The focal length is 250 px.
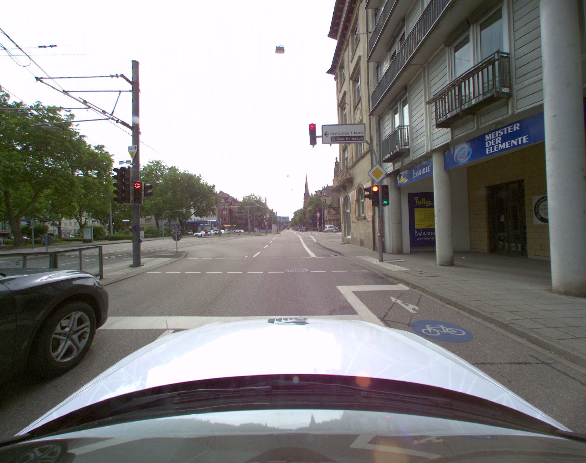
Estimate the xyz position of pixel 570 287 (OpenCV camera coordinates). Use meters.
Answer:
(5.14, 1.01, 4.84)

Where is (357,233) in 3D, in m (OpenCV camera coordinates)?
(4.33, 0.14, 17.03)

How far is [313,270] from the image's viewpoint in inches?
335

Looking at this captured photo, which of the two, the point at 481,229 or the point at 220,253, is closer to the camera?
the point at 481,229

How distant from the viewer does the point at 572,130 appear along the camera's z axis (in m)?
4.76

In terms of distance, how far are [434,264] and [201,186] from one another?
7041cm

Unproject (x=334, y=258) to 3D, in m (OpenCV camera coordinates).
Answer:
(1.90, 1.24, 11.65)

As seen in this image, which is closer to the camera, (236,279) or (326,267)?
(236,279)

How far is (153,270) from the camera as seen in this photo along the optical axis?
8548mm

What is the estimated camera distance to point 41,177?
2883 centimetres

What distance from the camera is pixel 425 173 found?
9527mm

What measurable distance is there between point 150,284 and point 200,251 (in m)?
9.63

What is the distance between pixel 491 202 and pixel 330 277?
9183 millimetres

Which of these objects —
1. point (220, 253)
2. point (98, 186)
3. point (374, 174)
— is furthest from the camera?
point (98, 186)

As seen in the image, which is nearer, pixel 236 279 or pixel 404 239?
pixel 236 279

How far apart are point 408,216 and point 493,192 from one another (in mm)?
3600

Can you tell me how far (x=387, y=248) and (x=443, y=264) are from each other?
3982 millimetres

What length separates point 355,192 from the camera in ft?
55.5

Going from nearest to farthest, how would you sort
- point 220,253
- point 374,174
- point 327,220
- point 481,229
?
1. point 374,174
2. point 481,229
3. point 220,253
4. point 327,220

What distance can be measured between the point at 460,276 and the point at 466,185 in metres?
7.86

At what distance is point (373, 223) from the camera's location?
45.0 feet

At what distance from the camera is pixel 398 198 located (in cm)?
1222

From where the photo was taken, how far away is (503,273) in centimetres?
692
